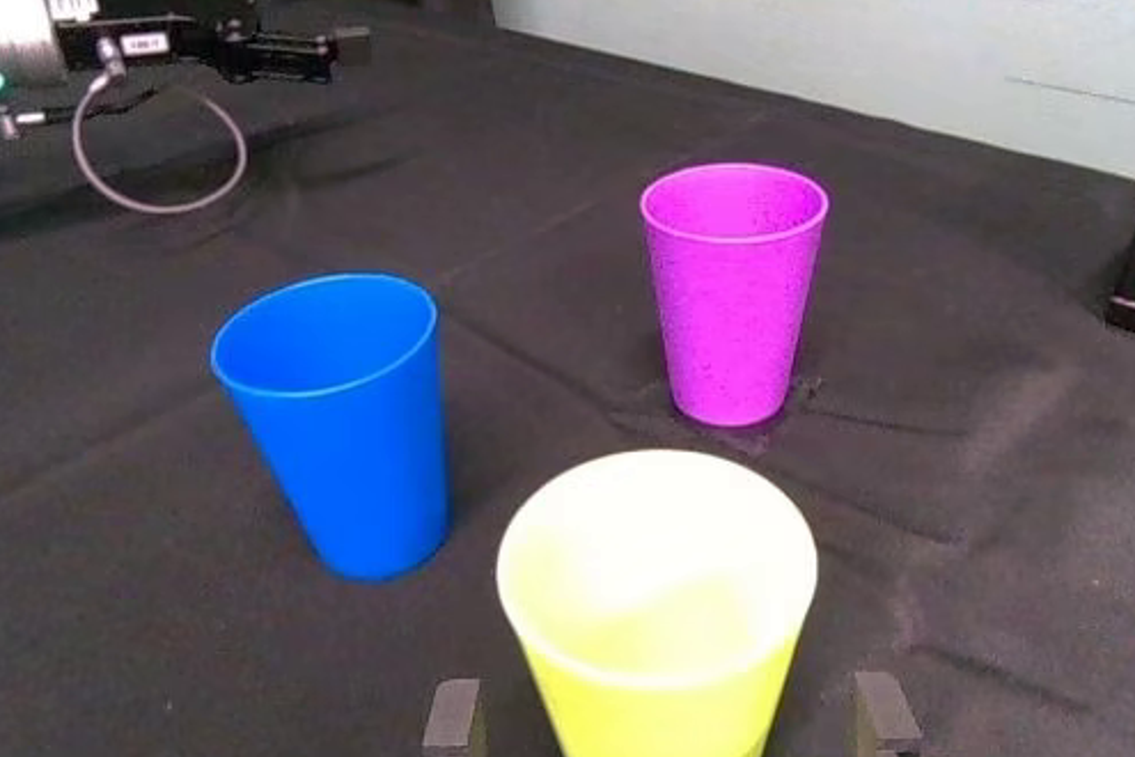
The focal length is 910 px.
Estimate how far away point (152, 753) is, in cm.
24.4
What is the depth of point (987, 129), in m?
0.80
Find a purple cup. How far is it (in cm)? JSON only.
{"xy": [734, 322], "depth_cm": 30.6}
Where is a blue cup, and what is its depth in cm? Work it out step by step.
Location: (322, 363)
Opposite edges: (321, 279), (338, 572)
Span in pixels = sqrt((338 - 321)^2 + (572 - 279)^2) = 293 px
Physical span ≈ 9.3 cm
Depth = focal length * physical span / span in pixels = 910 * 9.3 / 293 = 28.9 cm
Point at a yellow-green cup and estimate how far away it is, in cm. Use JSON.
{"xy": [654, 565], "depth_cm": 20.9}
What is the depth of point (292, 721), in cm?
25.0
